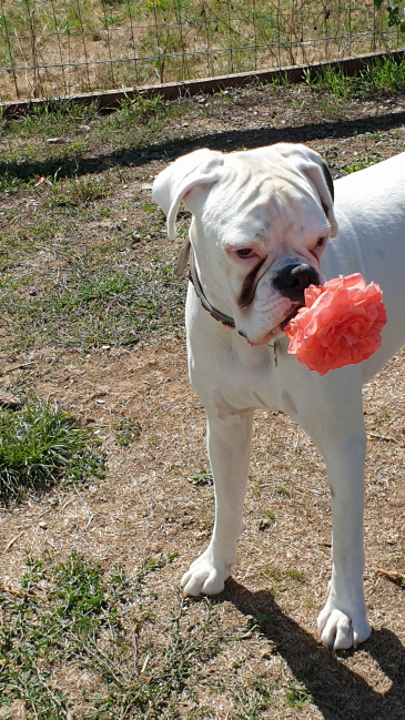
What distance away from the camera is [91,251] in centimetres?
498

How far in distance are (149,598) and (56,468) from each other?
839mm

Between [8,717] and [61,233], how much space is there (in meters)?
3.36

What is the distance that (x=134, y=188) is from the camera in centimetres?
562

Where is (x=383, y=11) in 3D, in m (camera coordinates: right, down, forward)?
(1.85, -3.56, 7.88)

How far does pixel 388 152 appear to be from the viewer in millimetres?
5738

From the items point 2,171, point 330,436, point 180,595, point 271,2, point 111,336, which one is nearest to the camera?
point 330,436

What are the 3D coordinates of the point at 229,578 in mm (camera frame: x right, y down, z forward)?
(104, 850, 3000)

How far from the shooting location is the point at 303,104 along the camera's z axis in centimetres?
657

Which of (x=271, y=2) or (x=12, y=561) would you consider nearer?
(x=12, y=561)

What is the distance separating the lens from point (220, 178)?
2.20 m

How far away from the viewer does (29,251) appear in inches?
199

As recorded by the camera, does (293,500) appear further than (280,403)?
Yes

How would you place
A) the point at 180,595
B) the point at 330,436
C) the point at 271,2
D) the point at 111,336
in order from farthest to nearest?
the point at 271,2, the point at 111,336, the point at 180,595, the point at 330,436

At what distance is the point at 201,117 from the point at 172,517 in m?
4.26

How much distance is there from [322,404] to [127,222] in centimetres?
328

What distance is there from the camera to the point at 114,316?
4445mm

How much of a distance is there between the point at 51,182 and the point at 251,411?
3.59 meters

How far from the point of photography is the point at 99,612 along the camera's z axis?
9.36 ft

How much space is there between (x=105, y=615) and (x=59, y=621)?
170 millimetres

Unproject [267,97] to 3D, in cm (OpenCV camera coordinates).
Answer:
(58, -232, 680)

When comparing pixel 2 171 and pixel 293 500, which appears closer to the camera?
pixel 293 500

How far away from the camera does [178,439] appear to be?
144 inches
